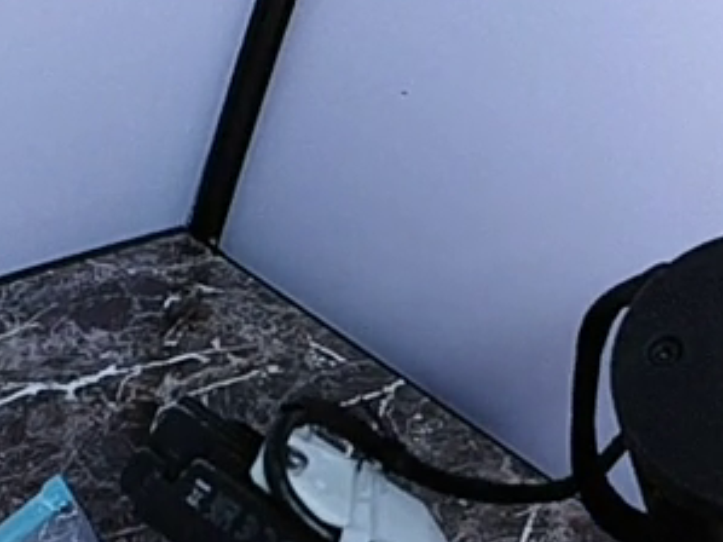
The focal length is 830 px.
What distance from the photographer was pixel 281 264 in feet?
3.077

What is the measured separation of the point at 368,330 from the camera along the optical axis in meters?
0.885

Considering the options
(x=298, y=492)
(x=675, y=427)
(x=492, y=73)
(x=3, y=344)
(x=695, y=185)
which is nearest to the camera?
(x=675, y=427)

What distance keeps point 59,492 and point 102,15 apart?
0.441 m

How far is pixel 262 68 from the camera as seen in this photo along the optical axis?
2.892 ft

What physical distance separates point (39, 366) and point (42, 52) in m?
0.265

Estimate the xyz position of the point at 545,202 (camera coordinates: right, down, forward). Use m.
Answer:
(0.168, -0.065, 0.749)

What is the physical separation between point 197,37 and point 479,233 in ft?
1.123

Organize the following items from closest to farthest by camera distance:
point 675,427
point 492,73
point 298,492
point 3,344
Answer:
point 675,427
point 298,492
point 3,344
point 492,73

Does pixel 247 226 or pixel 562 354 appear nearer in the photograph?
pixel 562 354

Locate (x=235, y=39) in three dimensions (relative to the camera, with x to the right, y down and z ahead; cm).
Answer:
(-13.2, -24.8, 86.0)

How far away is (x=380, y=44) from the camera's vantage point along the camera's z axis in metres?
0.814

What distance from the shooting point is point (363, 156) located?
85.1cm

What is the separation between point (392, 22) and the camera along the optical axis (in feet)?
2.627

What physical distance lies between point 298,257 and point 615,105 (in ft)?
1.282

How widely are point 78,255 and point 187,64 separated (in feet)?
0.723

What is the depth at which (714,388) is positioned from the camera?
127 mm

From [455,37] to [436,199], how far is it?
0.524 feet

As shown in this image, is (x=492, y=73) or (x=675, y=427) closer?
(x=675, y=427)

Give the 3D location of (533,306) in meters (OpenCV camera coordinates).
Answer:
(0.162, 0.032, 0.774)

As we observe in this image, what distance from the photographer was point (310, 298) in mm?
922

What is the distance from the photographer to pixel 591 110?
0.708 meters

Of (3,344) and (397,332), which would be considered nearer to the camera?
(3,344)
